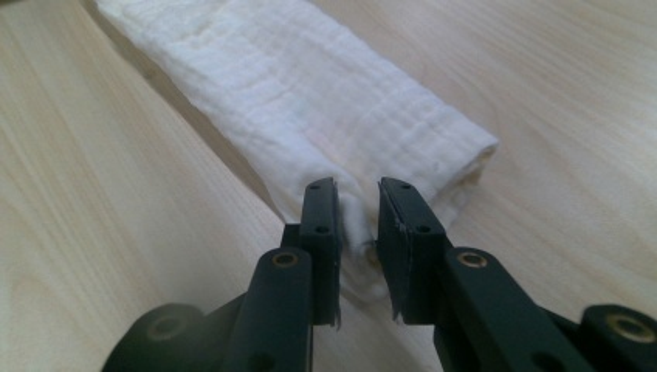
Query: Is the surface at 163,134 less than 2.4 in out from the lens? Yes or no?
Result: No.
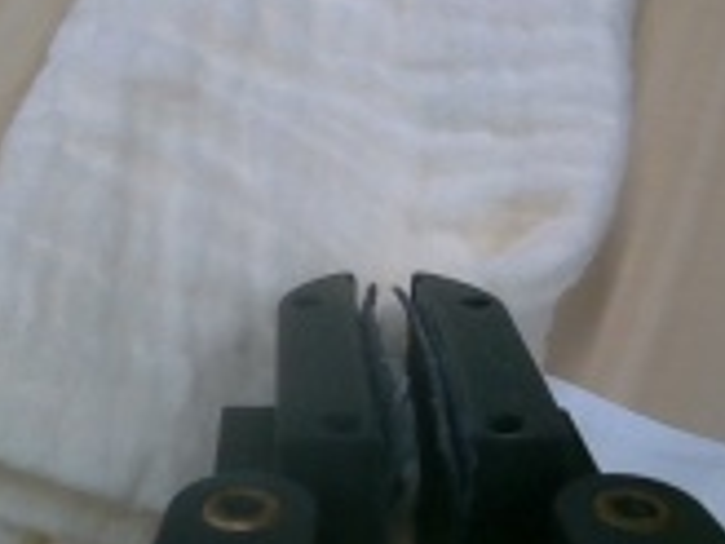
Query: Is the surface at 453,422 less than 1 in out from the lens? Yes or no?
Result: No.
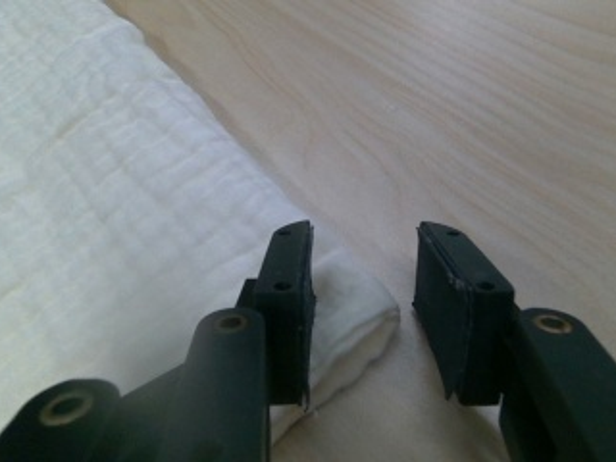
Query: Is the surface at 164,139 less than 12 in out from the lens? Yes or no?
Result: Yes.
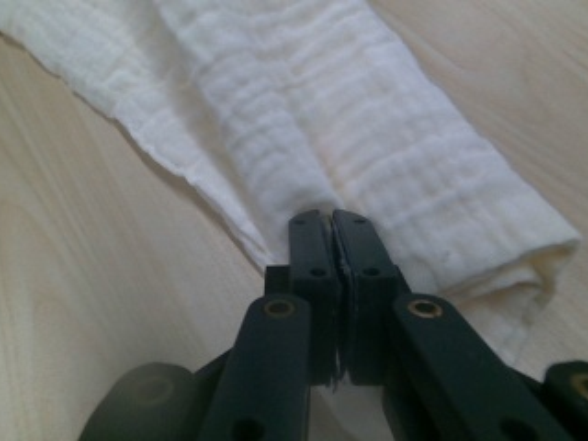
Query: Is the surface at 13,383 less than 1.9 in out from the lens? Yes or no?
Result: No.
